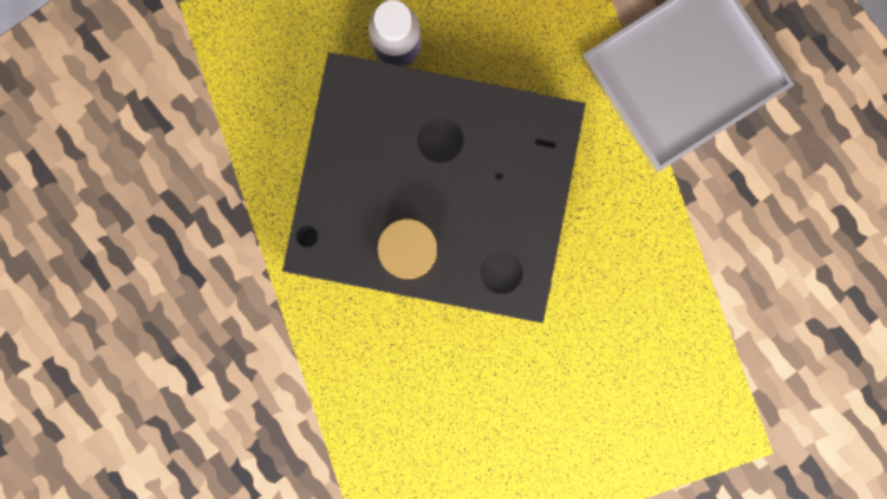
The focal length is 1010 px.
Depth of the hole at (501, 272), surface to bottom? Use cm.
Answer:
0.9
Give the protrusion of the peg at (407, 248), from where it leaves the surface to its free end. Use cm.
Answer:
1.9
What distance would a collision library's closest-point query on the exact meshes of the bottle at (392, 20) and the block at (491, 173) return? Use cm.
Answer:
1.2
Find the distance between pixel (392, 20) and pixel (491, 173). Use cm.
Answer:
14.8
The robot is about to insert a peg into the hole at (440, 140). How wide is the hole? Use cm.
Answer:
3.8
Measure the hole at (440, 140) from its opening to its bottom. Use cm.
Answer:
1.8
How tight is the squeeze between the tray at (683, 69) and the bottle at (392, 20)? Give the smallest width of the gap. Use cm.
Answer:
14.4
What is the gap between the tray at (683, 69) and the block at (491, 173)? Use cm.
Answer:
3.5
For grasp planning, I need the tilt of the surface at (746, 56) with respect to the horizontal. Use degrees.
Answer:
0
